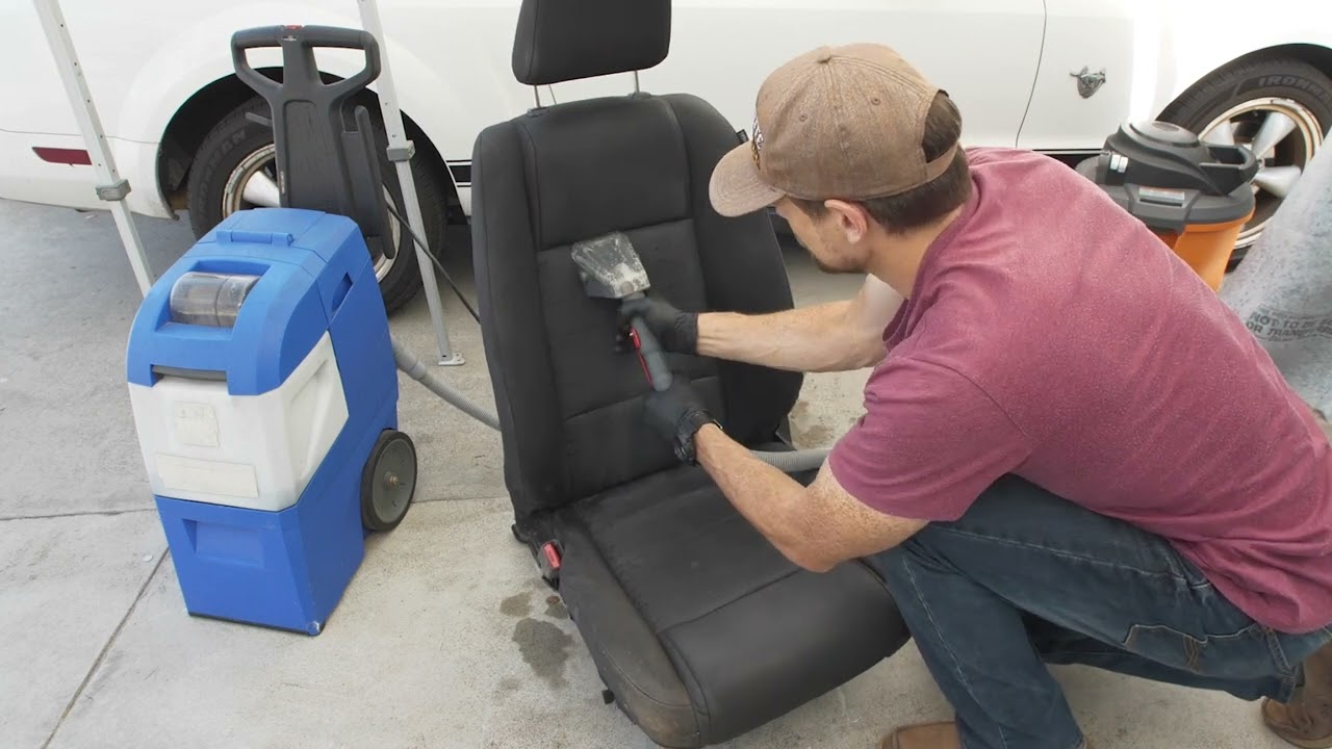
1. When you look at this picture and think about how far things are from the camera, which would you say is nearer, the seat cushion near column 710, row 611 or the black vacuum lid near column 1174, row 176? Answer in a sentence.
That would be the seat cushion.
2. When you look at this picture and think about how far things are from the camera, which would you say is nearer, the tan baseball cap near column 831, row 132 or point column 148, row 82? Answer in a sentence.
That would be the tan baseball cap near column 831, row 132.
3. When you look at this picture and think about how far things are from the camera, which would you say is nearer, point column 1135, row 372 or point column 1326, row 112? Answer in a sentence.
That would be point column 1135, row 372.
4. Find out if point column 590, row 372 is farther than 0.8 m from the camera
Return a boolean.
true
